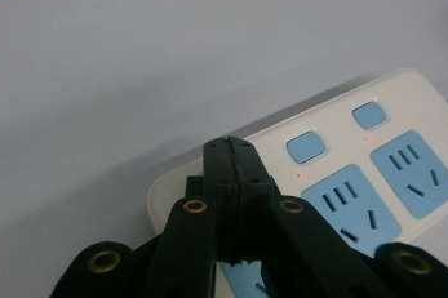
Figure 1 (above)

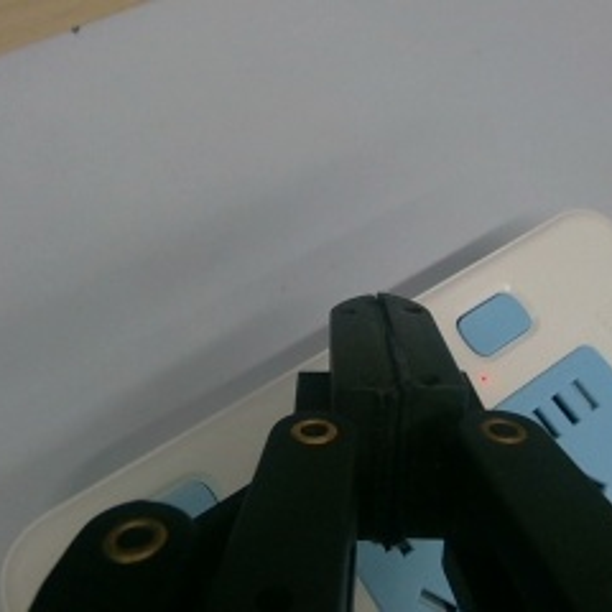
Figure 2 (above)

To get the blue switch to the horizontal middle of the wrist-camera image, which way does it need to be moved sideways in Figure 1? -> Left.
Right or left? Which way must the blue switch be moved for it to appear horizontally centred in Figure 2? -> Left.
